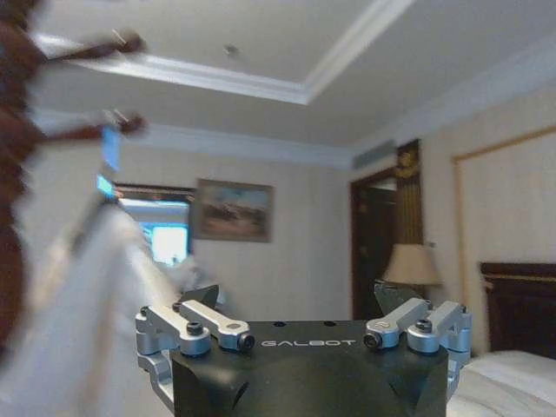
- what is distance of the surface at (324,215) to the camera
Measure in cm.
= 395
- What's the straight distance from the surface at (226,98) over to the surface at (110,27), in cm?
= 96
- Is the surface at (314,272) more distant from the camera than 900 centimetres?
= No
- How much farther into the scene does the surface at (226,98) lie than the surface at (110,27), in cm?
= 70
